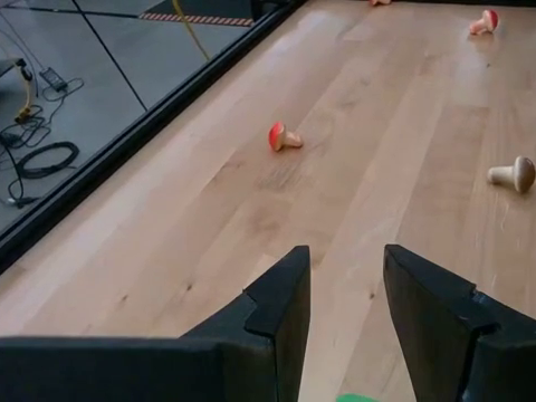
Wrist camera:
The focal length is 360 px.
The distance from the gripper fingertips to the mushroom seen at (516, 174) is what (cm)? 24.4 centimetres
